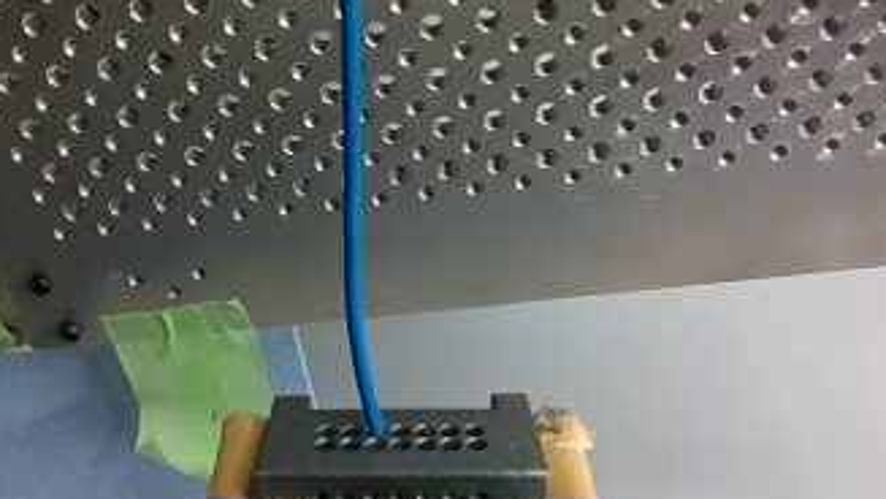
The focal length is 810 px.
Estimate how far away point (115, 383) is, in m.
0.443
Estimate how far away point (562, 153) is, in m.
0.324
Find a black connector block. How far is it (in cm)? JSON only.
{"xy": [391, 473], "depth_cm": 10.9}
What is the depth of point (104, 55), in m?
0.297
